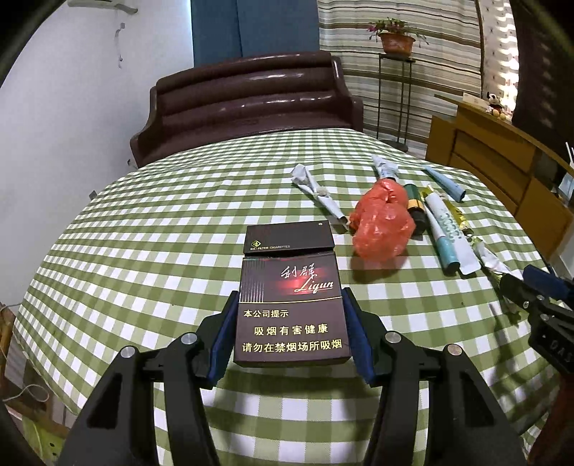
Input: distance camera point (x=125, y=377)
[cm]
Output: That's 4.7 centimeters.
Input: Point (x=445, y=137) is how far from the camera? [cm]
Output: Point (x=445, y=137) sits about 119.6 centimeters away.
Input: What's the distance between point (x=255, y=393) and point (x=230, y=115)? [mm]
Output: ~2029 millimeters
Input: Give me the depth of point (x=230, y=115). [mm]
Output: Around 1664 millimeters.
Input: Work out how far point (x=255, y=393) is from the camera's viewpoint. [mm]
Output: Somewhere near 109 millimeters.
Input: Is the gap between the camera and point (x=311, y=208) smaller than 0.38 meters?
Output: yes
